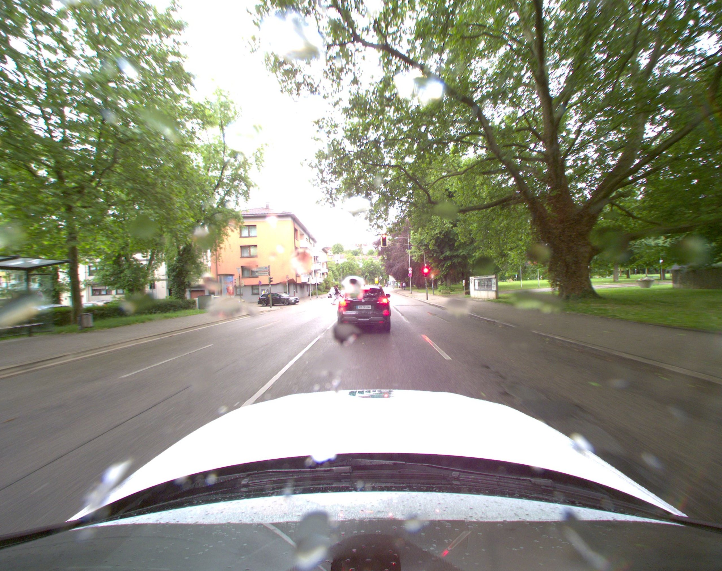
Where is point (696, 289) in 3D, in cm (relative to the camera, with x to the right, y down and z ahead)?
(2274, 27, 1808)

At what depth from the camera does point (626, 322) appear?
26.3ft

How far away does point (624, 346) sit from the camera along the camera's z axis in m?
5.68

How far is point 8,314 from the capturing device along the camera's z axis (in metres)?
11.9

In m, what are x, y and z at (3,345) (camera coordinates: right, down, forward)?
(-11.27, 1.86, 8.94)

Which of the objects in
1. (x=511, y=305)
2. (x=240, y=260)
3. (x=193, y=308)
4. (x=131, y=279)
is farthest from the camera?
(x=240, y=260)

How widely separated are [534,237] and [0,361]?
58.6ft

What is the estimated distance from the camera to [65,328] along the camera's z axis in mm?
11443

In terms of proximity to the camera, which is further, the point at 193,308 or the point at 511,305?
the point at 193,308

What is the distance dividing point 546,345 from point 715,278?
2439 cm

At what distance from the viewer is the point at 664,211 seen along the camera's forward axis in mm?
15999

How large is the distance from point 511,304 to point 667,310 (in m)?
6.76

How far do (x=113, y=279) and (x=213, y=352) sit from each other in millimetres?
22329

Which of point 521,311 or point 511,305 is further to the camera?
point 511,305

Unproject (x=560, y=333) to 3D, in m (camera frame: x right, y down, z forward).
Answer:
(5.44, 1.29, 7.38)

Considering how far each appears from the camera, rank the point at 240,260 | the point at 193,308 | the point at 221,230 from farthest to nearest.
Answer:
1. the point at 240,260
2. the point at 193,308
3. the point at 221,230

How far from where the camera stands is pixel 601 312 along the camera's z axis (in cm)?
958

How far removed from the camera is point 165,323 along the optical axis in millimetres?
13766

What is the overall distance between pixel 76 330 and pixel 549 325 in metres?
17.7

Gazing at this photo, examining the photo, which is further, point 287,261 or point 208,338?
point 287,261

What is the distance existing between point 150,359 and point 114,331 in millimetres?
6467

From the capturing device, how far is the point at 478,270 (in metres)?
34.8

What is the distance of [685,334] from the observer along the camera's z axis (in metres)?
6.24
